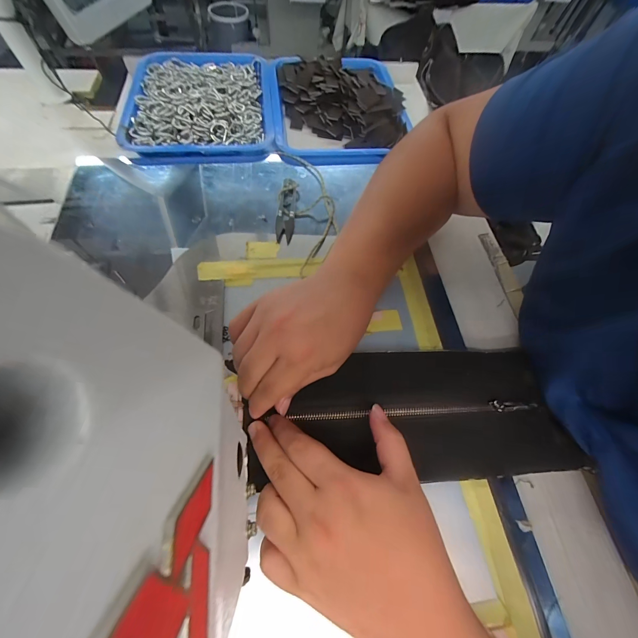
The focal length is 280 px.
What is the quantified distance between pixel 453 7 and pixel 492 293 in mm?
1907

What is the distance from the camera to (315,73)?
506 millimetres

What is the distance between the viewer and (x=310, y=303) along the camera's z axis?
0.217 meters

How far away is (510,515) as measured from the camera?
0.240 meters

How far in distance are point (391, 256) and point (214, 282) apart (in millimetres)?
194

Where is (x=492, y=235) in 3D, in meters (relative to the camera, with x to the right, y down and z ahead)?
(0.246, -0.119, 0.400)

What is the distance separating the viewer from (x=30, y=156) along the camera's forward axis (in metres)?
0.427

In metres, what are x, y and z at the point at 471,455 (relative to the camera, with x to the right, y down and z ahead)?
(0.136, 0.122, 0.252)

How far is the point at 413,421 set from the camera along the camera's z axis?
0.260m

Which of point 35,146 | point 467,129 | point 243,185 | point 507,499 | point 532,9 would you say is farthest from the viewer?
point 532,9

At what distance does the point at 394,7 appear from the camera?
141.0 cm

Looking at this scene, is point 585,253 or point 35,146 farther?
point 35,146

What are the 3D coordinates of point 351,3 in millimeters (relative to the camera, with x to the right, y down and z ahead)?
(178, -1753, 1570)

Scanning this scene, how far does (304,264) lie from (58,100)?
0.518 meters

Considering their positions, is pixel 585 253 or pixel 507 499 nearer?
pixel 585 253

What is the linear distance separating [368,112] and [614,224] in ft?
1.318

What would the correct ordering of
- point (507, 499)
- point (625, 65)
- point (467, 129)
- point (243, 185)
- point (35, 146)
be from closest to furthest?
point (625, 65) → point (507, 499) → point (467, 129) → point (243, 185) → point (35, 146)

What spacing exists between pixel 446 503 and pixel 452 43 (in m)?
0.844

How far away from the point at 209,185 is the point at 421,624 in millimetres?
465

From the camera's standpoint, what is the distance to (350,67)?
0.534 m

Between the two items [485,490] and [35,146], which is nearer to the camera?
[485,490]

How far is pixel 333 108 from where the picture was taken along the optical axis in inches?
19.30

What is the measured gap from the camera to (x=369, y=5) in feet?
4.658
